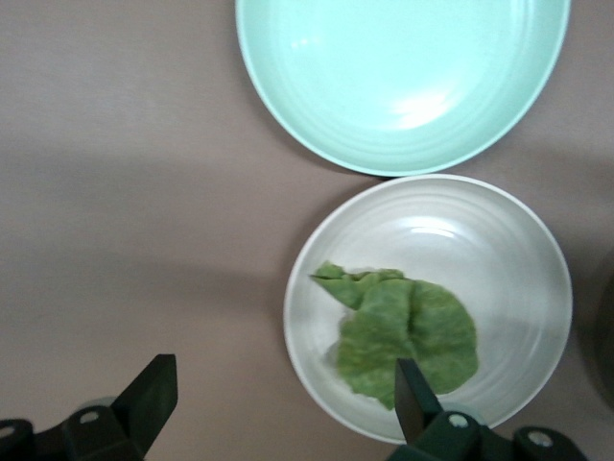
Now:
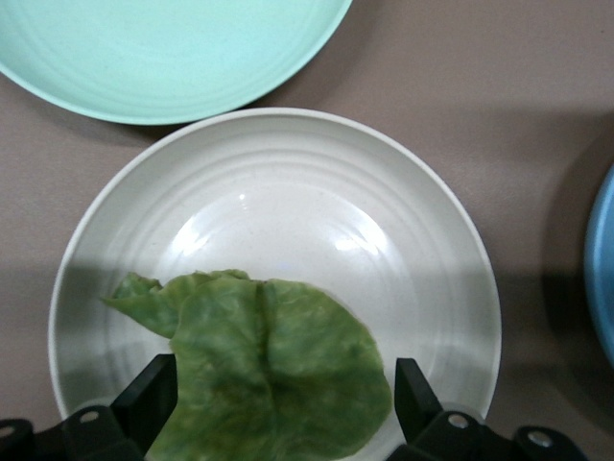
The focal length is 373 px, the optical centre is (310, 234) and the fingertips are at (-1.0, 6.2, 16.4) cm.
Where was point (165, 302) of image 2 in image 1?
[354, 285]
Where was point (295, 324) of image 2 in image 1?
[433, 313]
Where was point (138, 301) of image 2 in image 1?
[336, 282]
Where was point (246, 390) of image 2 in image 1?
[398, 348]
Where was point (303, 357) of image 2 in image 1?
[434, 333]
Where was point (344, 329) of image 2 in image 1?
[460, 320]
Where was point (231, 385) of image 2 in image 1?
[388, 343]
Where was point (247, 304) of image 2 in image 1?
[407, 296]
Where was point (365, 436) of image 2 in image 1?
[459, 384]
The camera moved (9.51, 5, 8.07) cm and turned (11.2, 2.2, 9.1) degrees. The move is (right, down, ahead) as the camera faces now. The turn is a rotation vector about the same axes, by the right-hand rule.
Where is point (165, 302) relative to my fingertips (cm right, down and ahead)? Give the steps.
In image 1: (354, 285)
Lens distortion: small
With the camera's turn undone = (354, 285) rotated by (-11.2, -2.2, -9.1) degrees = (355, 355)
Parallax in x = 355 − 165 = 190 px
Pixels from centre = 355 − 310 = 45 px
Depth = (focal length × move right − pixels from centre × move ahead) ÷ parallax = (373 × 9.51 − 45 × 8.07) ÷ 190 = (3547.23 − 363.15) ÷ 190 = 3184.08 ÷ 190 = 16.8 cm
Right of the camera = (x − centre x) × depth ÷ focal length = (165 − 310) × 16.8 ÷ 373 = -6.5 cm
Down from the camera = (y − centre y) × depth ÷ focal length = (302 − 234) × 16.8 ÷ 373 = 3.1 cm
From the fingertips = (right, down, depth) − fingertips = (-6.5, 3.1, 16.8) − (-1.0, 6.2, 16.4) = (-5.5, -3.1, 0.4) cm
If I closed now, would that point be between the fingertips? no
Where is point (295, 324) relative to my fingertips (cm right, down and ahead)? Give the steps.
In image 1: (433, 313)
Lens distortion: small
With the camera's turn undone = (433, 313) rotated by (-11.2, -2.2, -9.1) degrees = (441, 371)
Parallax in x = 441 − 295 = 146 px
Pixels from centre = 441 − 310 = 131 px
Depth = (focal length × move right − pixels from centre × move ahead) ÷ parallax = (373 × 9.51 − 131 × 8.07) ÷ 146 = (3547.23 − 1057.17) ÷ 146 = 2490.06 ÷ 146 = 17.1 cm
Right of the camera = (x − centre x) × depth ÷ focal length = (295 − 310) × 17.1 ÷ 373 = -0.7 cm
Down from the camera = (y − centre y) × depth ÷ focal length = (324 − 234) × 17.1 ÷ 373 = 4.1 cm
From the fingertips = (right, down, depth) − fingertips = (-0.7, 4.1, 17.1) − (-1.0, 6.2, 16.4) = (0.3, -2.1, 0.7) cm
If I closed now, would that point be between the fingertips? no
